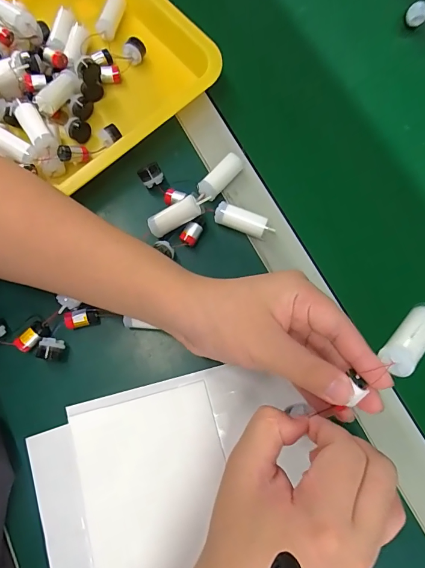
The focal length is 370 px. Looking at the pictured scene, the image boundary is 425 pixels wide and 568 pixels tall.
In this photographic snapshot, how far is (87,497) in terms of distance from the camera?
30.3 cm

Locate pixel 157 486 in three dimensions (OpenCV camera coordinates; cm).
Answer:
(-4.6, 16.8, 30.7)

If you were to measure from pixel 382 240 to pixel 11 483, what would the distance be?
695 mm

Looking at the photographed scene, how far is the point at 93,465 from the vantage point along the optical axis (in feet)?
1.013

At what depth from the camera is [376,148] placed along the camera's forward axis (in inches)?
24.83

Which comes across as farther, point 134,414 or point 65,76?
point 65,76

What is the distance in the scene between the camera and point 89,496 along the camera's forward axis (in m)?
0.303

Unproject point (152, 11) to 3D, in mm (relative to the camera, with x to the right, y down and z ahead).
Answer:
(-65, -296, 403)

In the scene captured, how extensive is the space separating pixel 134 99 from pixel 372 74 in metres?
0.373

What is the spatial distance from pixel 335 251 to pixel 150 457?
1.953 ft

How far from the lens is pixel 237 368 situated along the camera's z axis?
0.325 meters

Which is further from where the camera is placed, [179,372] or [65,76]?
[65,76]

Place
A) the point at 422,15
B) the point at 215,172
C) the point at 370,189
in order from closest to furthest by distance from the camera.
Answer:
the point at 215,172 → the point at 422,15 → the point at 370,189

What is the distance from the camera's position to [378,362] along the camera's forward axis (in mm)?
226

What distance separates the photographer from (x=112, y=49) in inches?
15.75

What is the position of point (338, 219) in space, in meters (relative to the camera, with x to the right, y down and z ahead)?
(0.255, -0.132, 0.752)

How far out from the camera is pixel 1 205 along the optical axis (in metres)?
0.264

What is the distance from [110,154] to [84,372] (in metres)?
0.203

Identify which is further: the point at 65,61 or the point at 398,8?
the point at 398,8

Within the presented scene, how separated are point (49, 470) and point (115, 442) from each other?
0.185ft

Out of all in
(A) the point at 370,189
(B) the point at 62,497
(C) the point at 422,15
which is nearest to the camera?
(B) the point at 62,497

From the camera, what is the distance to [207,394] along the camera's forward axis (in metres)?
0.323

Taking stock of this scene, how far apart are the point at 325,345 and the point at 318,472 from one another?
0.085m
